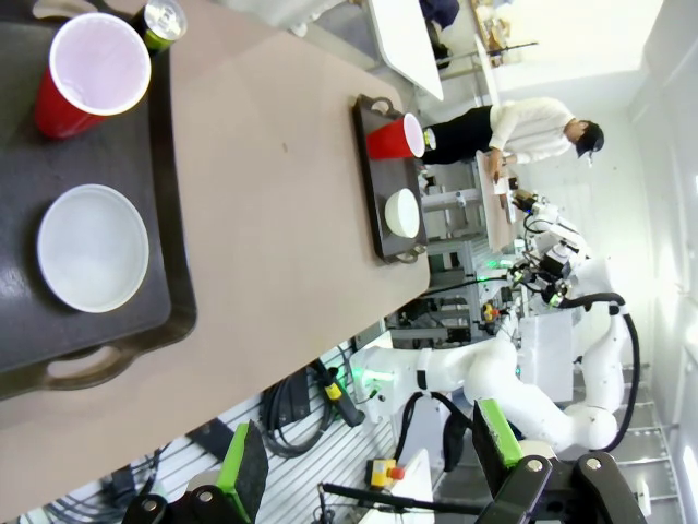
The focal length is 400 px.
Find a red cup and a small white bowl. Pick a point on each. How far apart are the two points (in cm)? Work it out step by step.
Red cup: pixel (398, 139), depth ≈ 85.5 cm
Small white bowl: pixel (404, 218), depth ≈ 88.8 cm
Gap in the image plane ≈ 17.9 cm
Depth gap = 88.8 - 85.5 = 3.3 cm
Straight-line distance = √(gap in the image plane² + depth gap²) = √(17.9² + 3.3²) = 18.2 cm
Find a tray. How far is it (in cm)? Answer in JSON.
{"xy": [386, 177], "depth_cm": 94.0}
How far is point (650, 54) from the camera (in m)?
2.96
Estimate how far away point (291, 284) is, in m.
0.61
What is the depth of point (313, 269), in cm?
67.1
